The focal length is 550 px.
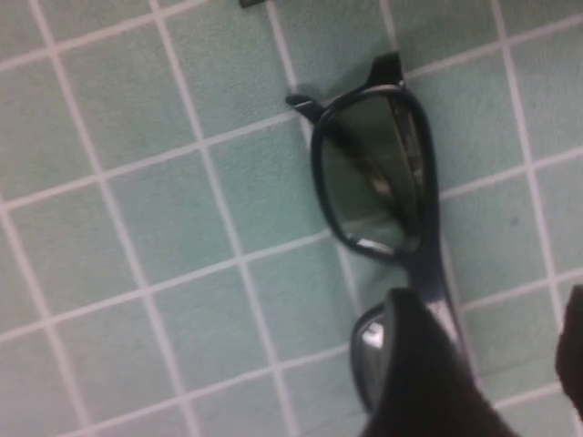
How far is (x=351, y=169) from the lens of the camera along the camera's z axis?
223mm

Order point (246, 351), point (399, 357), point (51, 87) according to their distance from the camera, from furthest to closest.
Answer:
point (246, 351)
point (51, 87)
point (399, 357)

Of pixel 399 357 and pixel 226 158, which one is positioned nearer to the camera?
pixel 399 357

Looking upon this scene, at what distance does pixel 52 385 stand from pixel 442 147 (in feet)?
0.621

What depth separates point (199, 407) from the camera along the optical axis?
0.785 feet

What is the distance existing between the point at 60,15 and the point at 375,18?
119 millimetres

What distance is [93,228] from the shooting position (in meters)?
0.222

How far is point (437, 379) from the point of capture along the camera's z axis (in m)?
0.064

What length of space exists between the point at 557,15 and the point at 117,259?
200mm

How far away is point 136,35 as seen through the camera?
21.0cm

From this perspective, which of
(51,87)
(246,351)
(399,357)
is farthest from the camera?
(246,351)

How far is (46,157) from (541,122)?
0.198 m

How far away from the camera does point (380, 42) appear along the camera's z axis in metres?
0.216

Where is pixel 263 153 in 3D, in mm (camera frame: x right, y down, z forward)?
(-10, -31, 221)

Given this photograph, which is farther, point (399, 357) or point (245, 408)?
point (245, 408)

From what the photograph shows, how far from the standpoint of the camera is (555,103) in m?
0.226

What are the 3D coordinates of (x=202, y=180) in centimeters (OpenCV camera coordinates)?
(-3.5, -2.0, 22.1)

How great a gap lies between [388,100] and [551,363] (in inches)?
5.42

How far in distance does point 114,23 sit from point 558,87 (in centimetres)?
17.6

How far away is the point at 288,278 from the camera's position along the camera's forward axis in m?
0.231

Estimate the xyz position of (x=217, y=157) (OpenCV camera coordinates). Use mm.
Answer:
(-29, -29, 220)

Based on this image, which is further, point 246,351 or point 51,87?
point 246,351

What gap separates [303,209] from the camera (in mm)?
226
